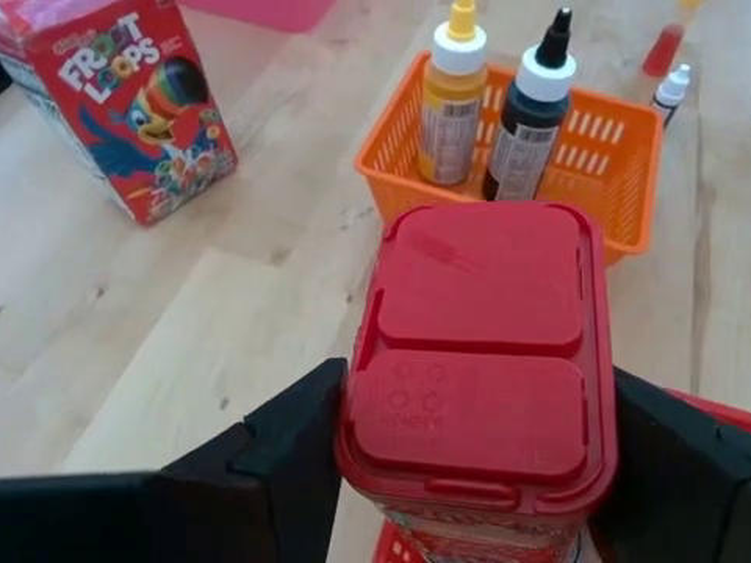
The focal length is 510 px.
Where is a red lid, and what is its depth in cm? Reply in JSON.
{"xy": [379, 454], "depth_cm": 8.2}
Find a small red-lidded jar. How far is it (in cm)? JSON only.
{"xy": [476, 360], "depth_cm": 8.7}
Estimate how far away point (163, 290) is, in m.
0.283
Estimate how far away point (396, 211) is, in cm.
28.7
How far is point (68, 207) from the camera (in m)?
0.311
